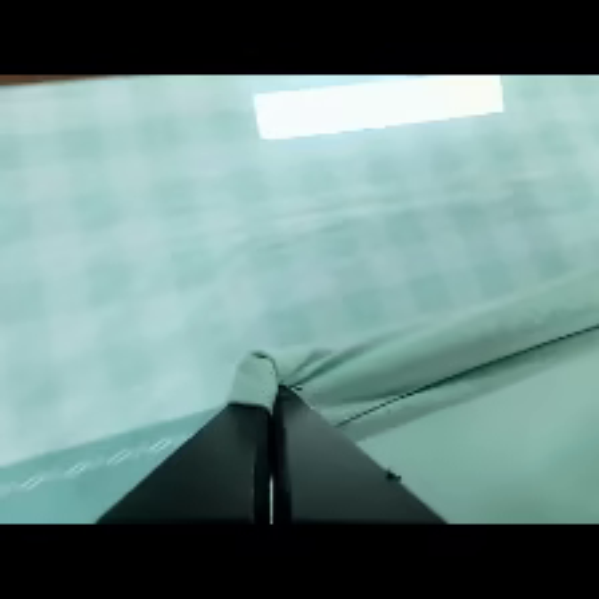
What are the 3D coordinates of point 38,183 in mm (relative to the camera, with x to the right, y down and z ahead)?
(-233, -123, 623)

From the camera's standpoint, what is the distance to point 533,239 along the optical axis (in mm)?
711

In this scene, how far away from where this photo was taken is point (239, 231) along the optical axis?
643 millimetres

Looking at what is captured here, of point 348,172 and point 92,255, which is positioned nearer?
point 92,255

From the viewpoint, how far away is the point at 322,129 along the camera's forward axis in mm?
713

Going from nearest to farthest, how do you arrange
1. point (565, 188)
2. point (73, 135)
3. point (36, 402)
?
point (36, 402) < point (73, 135) < point (565, 188)

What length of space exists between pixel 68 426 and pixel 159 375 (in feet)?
0.284

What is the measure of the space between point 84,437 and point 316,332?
0.754ft

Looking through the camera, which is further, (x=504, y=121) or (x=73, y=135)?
(x=504, y=121)

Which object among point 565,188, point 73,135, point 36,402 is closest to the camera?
point 36,402

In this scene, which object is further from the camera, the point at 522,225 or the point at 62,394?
the point at 522,225

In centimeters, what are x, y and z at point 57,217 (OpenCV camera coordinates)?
(-21.1, -8.8, 61.2)

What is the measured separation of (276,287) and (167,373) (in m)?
0.136

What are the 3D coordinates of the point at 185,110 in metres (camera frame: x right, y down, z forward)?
(-0.100, -0.214, 0.688)

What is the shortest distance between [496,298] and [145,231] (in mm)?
365

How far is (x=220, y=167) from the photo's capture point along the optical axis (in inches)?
26.35

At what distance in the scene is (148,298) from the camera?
1.956ft

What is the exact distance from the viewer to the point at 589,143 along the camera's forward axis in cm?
78.3

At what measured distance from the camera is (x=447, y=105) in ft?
2.507

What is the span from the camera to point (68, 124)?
2.145 feet

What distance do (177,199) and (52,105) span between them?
0.164m

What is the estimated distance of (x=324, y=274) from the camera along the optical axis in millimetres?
642

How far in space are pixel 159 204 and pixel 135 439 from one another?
235 mm
